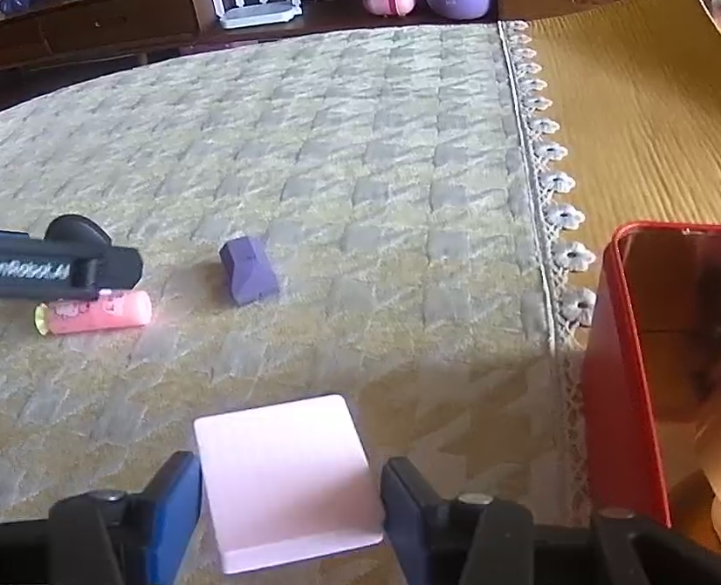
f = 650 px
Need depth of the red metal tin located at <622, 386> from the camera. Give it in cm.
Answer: 17 centimeters
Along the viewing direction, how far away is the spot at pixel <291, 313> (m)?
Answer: 0.29 meters
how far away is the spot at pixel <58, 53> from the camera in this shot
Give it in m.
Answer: 1.89 meters
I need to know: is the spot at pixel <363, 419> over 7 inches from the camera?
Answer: yes
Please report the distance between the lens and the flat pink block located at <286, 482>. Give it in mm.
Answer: 136 millimeters
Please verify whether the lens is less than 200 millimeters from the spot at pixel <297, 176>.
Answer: no
